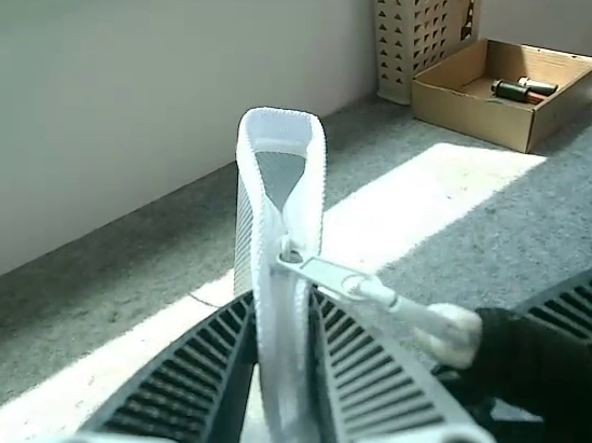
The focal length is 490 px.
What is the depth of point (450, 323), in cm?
10.9
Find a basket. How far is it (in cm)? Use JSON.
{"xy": [422, 27], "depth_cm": 57.4}
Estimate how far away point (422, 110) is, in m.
0.587
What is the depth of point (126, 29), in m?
0.444
